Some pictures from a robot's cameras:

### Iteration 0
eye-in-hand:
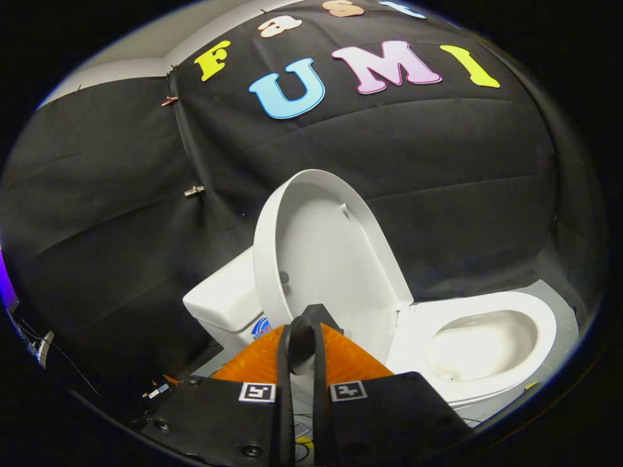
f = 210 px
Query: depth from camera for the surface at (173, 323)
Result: 877 mm.
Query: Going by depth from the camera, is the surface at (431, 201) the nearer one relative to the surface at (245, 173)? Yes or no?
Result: Yes.

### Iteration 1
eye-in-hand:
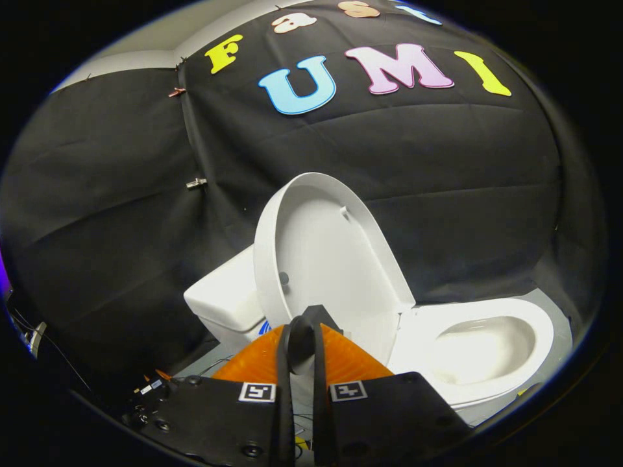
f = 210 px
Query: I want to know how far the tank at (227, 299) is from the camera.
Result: 160 mm.
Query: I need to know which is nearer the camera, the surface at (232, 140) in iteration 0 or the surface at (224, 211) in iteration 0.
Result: The surface at (232, 140) in iteration 0.
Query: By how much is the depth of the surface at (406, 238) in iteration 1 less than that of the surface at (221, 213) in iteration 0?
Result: 301 mm.
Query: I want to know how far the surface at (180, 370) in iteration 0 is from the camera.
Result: 826 mm.
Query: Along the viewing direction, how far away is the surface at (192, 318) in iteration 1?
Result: 980 mm.
